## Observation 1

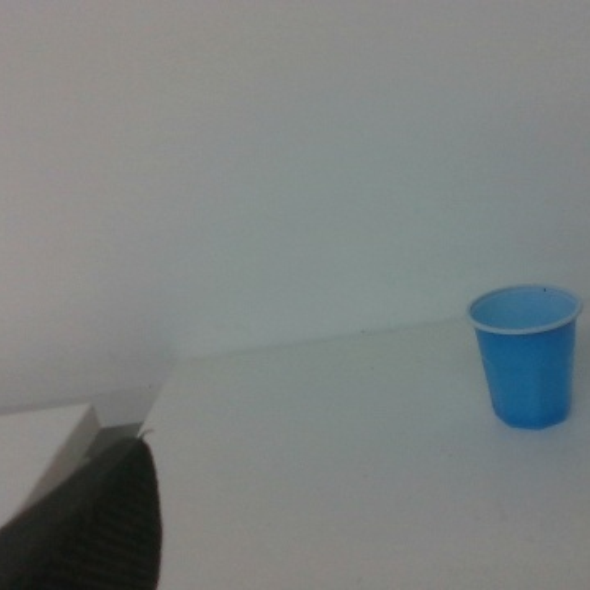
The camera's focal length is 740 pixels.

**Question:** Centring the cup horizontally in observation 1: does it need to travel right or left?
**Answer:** left

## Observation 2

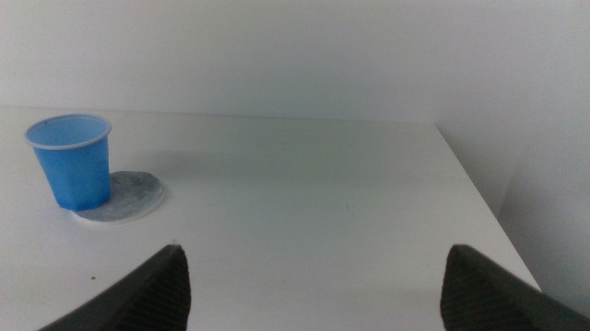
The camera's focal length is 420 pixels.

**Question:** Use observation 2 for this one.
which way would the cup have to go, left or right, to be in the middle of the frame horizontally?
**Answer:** right

